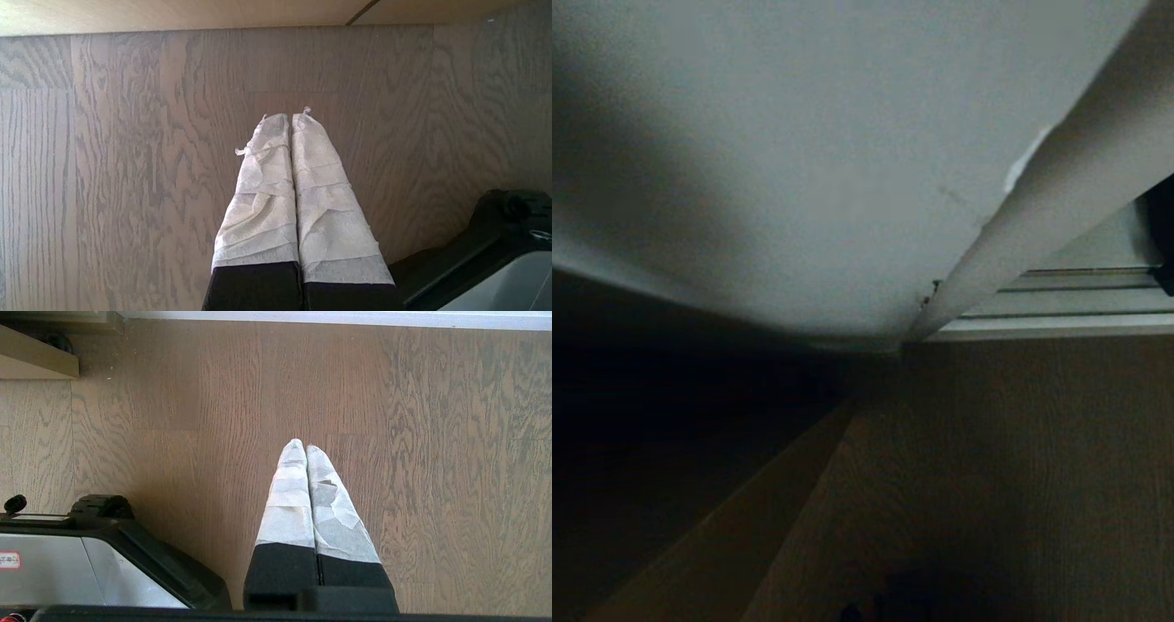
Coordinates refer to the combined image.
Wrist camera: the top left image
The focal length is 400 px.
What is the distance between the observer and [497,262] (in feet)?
1.167

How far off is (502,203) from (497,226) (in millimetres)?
45

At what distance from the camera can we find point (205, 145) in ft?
1.846

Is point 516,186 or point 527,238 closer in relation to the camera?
point 527,238

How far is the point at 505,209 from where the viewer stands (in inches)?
16.90

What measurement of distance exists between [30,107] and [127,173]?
167 millimetres

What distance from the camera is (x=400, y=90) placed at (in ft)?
1.852

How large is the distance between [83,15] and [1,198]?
337 mm

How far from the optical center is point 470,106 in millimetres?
572

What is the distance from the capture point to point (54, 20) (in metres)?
0.423

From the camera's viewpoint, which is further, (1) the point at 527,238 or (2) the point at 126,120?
(2) the point at 126,120

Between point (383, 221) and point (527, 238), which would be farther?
point (383, 221)

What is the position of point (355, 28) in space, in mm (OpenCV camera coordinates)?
(108, -174, 548)

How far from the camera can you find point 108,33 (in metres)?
0.533

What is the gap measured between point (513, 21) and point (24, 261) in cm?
78.7

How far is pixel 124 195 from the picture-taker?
56.9cm

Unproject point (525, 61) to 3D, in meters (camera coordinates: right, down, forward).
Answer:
(0.342, -0.129, 0.565)

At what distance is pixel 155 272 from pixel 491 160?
20.28 inches

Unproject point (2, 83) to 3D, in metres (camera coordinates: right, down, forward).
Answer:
(-0.393, -0.103, 0.539)

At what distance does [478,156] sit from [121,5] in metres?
0.507

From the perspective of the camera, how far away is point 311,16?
46.6 centimetres
